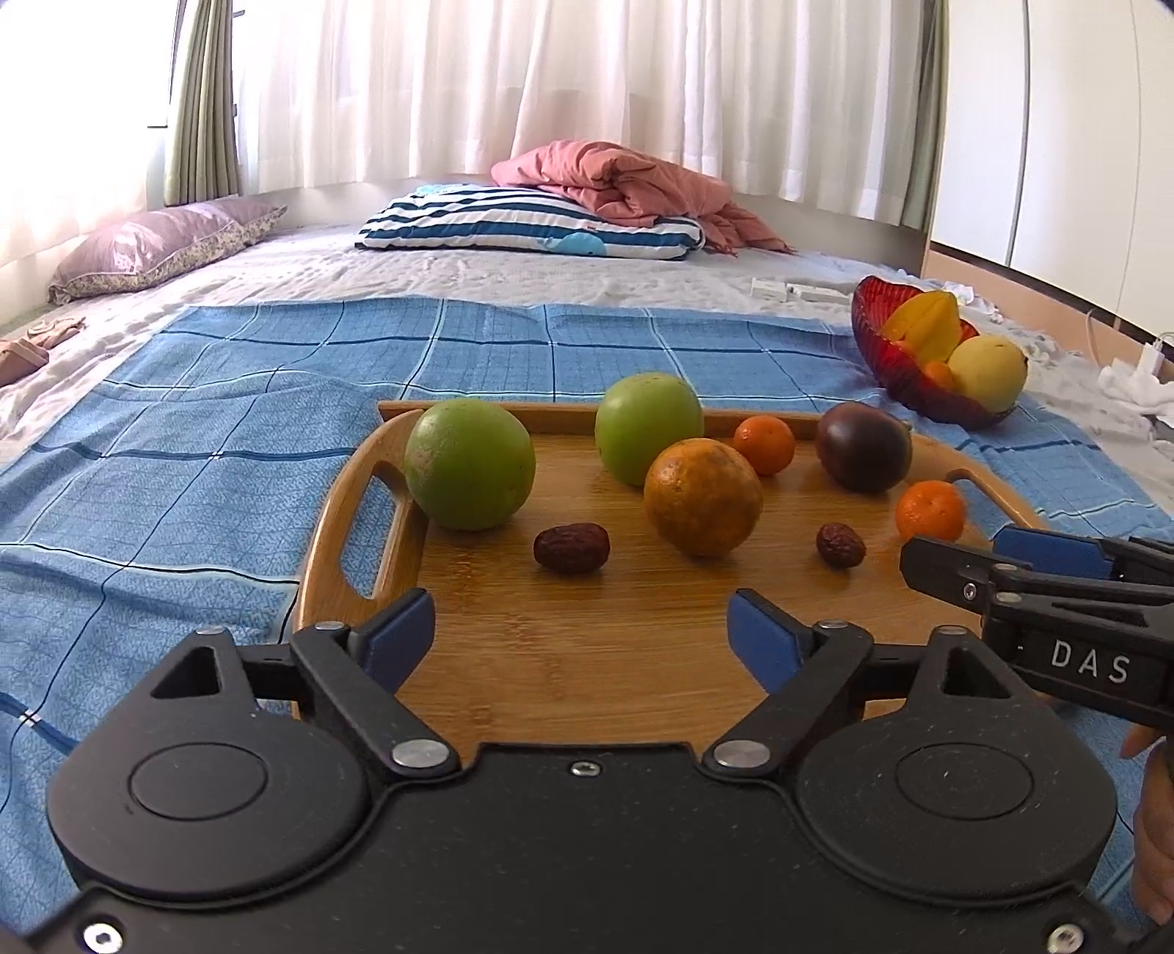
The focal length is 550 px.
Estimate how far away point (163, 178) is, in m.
1.044
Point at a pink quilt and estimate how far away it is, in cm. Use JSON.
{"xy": [629, 187], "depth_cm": 101.2}
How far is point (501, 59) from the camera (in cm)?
126.4
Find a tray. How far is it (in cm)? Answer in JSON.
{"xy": [617, 654], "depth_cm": 19.7}
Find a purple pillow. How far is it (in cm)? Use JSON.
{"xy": [144, 249], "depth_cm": 80.9}
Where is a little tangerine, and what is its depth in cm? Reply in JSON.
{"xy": [764, 439], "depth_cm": 30.8}
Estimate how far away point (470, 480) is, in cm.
22.8
